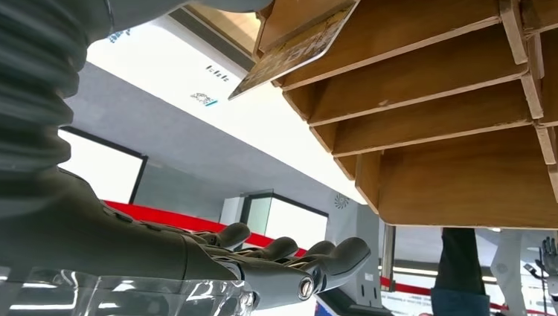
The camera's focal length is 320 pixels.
[request] how far away is the spot at pixel (486,18) from the camera in this shot
A. 2.1 in
B. 8.4 in
C. 4.2 in
[reply] C
[request] Work out how much farther the spot at pixel (230,18) lies from the camera than the spot at pixel (525,224) does.
A. 4.3 in
B. 7.8 in
C. 14.2 in
D. 25.9 in
[reply] A
[request] Please compare the spot at pixel (527,221) and the spot at pixel (464,300) and say which is nearer to the camera.
A. the spot at pixel (527,221)
B. the spot at pixel (464,300)
[reply] A
[request] Tell me the distance from the viewpoint to the spot at pixel (279,232).
A. 147.2 in
B. 265.7 in
[reply] A
[request] Guess how far the spot at pixel (193,44) is from the lens.
A. 2.6 in
B. 10.0 in
C. 1.4 in
D. 5.1 in
[reply] B
